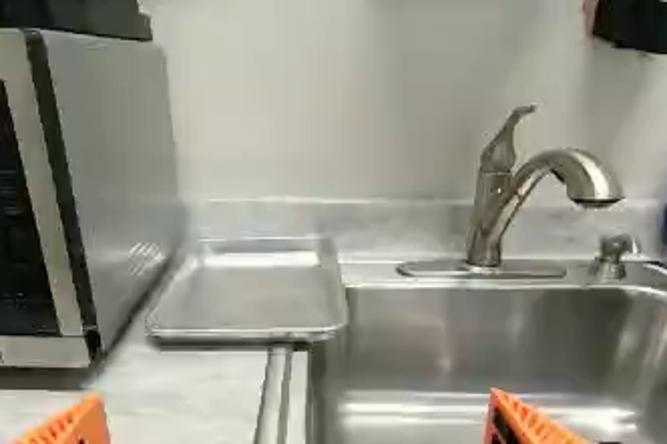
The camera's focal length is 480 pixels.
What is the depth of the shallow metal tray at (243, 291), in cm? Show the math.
True span ≈ 24.5 cm
Opposite edges: (162, 294), (345, 288)
Apparent span = √((345 − 162)² + (294 − 288)²) = 183 px
Distance = focal length × true span ÷ apparent span = 480 × 24.5 ÷ 183 = 64.3 cm
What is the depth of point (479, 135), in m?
0.77
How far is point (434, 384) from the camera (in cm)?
75.6
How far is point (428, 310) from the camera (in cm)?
72.9
